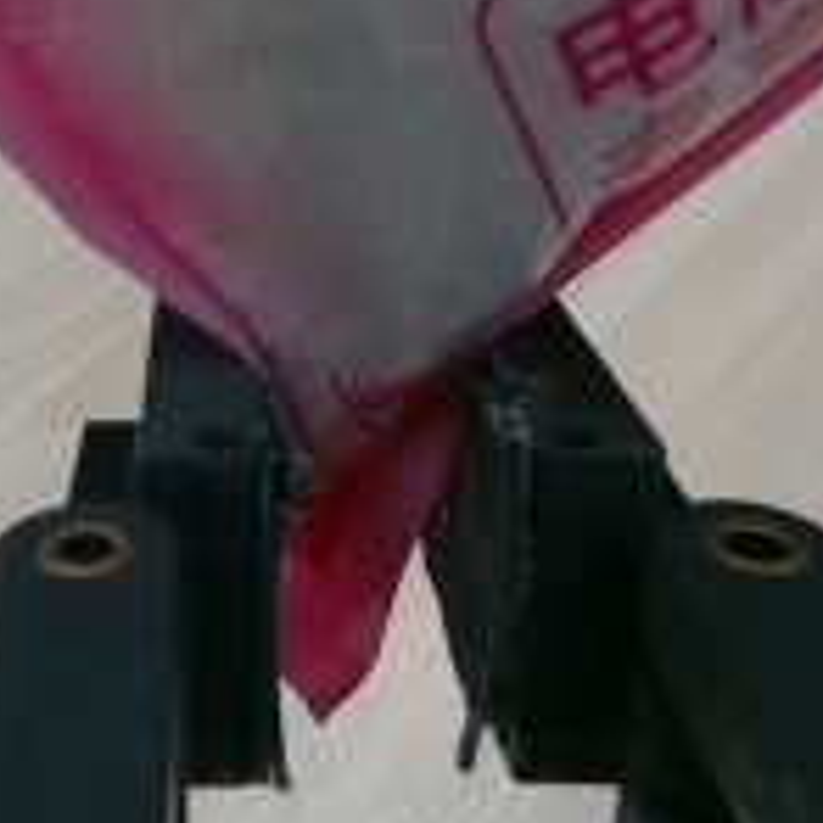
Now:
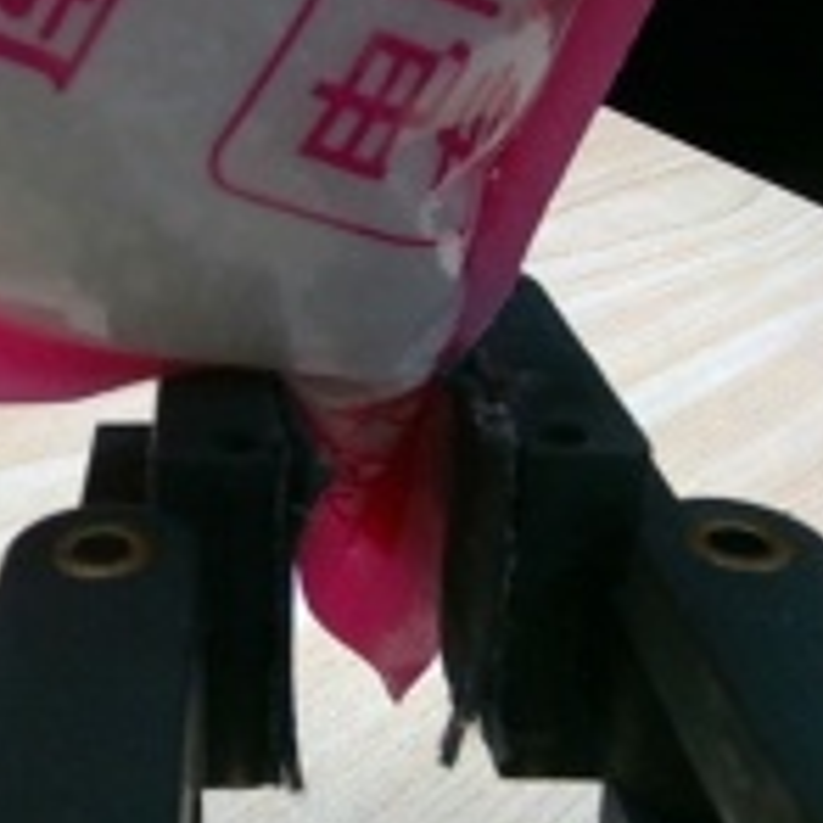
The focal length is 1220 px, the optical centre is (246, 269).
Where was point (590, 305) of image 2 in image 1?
hidden
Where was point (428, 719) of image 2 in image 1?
hidden
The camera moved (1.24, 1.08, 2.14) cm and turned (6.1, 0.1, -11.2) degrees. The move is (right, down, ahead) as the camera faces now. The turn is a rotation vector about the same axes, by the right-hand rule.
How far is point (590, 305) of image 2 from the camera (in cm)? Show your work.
Match in image 1: hidden, so can't triangulate
Depth ≈ 27.4 cm
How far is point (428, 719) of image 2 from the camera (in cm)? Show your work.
Match in image 1: hidden, so can't triangulate
Depth ≈ 16.9 cm
